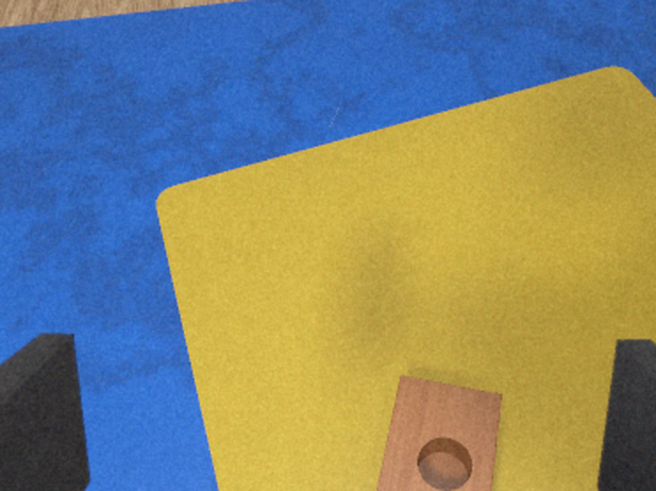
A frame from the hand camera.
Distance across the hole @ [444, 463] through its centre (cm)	2.1
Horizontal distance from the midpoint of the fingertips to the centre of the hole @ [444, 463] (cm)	5.8
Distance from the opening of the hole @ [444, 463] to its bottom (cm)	1.6
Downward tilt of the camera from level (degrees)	52
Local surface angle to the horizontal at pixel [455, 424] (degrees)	0
